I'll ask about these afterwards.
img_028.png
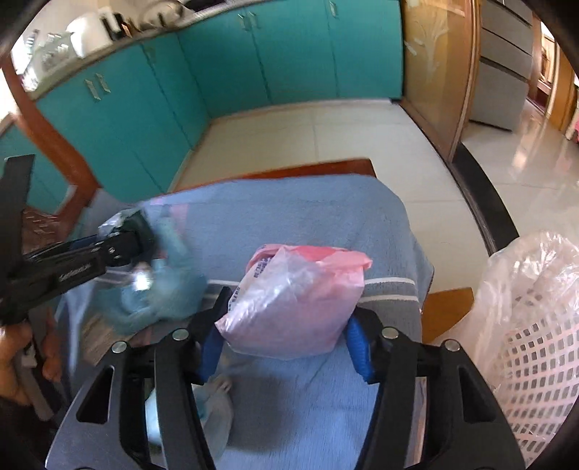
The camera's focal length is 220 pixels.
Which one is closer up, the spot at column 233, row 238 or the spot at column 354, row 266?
the spot at column 354, row 266

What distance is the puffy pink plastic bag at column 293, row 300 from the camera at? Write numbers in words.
eight centimetres

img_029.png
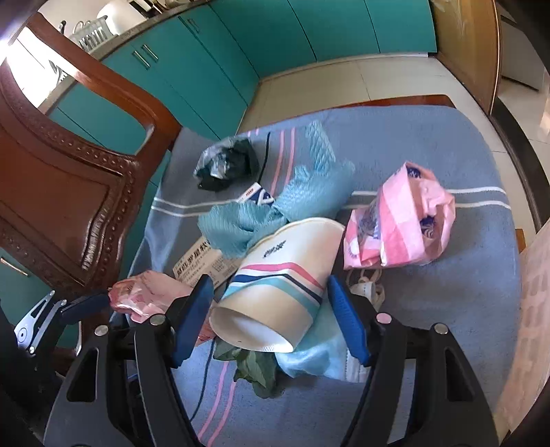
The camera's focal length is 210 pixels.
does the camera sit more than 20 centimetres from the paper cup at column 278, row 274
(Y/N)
N

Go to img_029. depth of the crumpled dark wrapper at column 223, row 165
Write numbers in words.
twenty-two centimetres

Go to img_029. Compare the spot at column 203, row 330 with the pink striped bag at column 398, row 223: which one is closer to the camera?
the pink striped bag at column 398, row 223

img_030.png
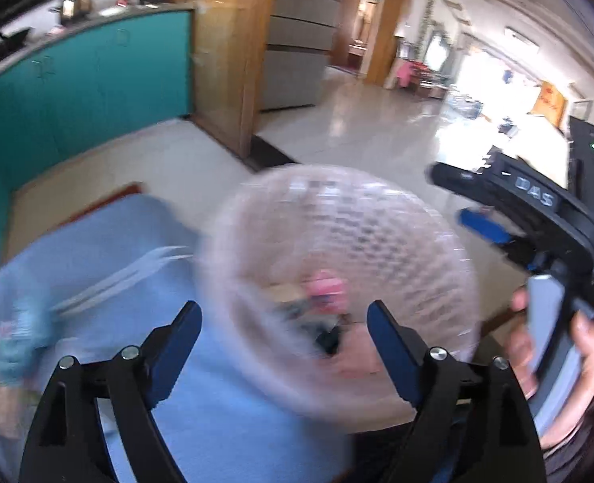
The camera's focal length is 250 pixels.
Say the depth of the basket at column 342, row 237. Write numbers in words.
thirty-seven centimetres

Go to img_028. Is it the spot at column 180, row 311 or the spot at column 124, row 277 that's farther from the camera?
the spot at column 124, row 277

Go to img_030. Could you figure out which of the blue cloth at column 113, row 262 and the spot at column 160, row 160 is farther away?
the spot at column 160, row 160

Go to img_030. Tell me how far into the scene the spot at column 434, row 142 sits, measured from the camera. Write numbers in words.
one hundred ninety-nine centimetres

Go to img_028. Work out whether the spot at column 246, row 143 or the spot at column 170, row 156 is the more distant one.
the spot at column 246, row 143

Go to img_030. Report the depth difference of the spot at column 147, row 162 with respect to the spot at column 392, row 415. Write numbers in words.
eighty-nine centimetres

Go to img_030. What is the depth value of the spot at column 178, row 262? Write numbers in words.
twenty-two centimetres

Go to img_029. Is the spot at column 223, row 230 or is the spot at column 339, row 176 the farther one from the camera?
the spot at column 223, row 230

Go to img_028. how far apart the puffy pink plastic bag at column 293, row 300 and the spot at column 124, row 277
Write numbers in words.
twenty-four centimetres

